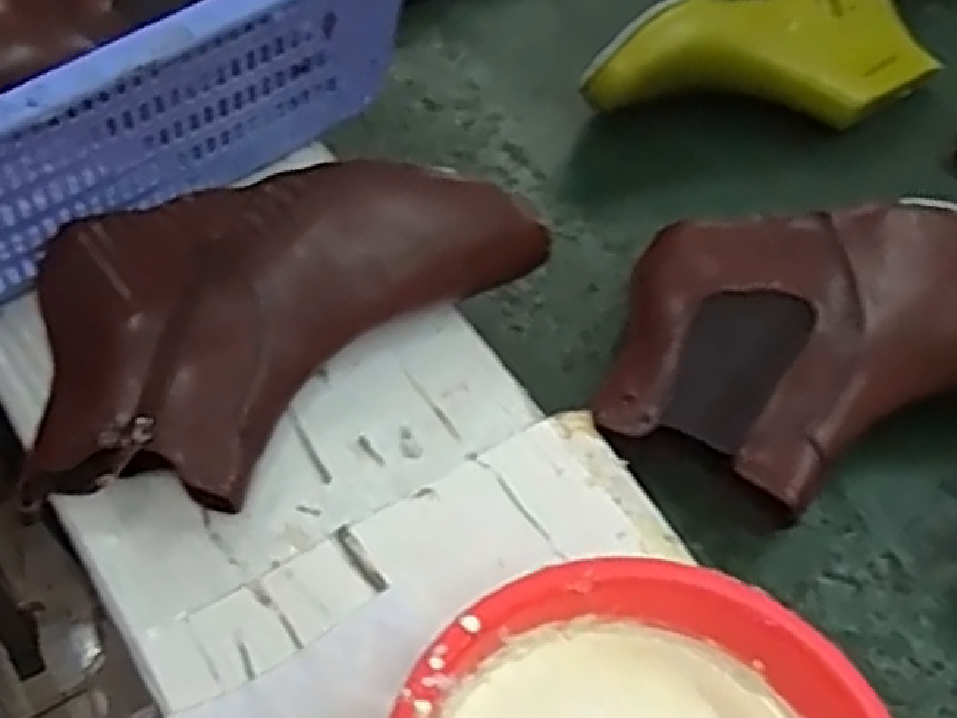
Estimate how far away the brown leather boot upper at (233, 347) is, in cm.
55.2
